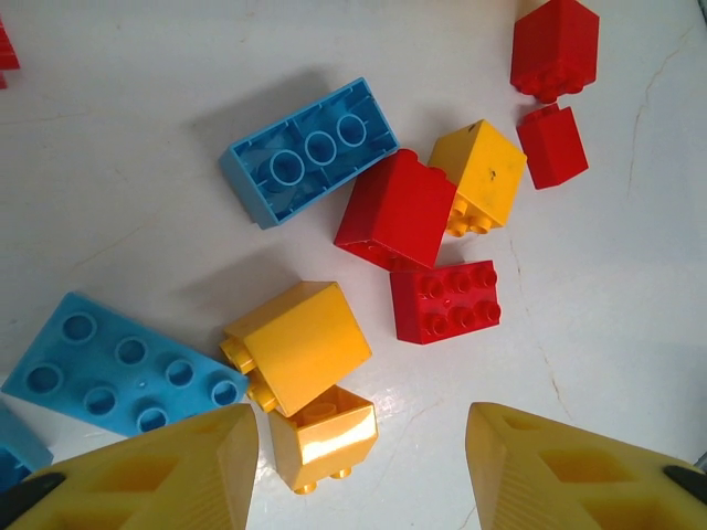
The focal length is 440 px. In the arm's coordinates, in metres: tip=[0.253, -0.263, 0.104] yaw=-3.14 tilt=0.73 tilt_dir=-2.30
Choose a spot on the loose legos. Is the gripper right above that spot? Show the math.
Loose legos: pixel (392, 210)
Spot straight below the gripper: (273, 382)
Error right in the picture ≈ 0.047 m
Error up in the picture ≈ 0.061 m
Picture right, in the arm's axes = (cos(yaw), sin(yaw)) = (cos(-3.14), sin(-3.14)) = (-1.000, -0.002)
Picture up, in the arm's axes = (-sin(yaw), cos(yaw)) = (0.002, -1.000)
Move = error right × picture right + error up × picture up = 0.047 × (-1.000, -0.002) + 0.061 × (0.002, -1.000) = (-0.047, -0.061) m
New position = tip + move = (0.253, -0.263) + (-0.047, -0.061) = (0.206, -0.324) m
Length of the move = √((-0.047)² + (-0.061)²) = 0.077 m
Lined up (within 0.02 m)? 0.077 ≥ 0.02, so no
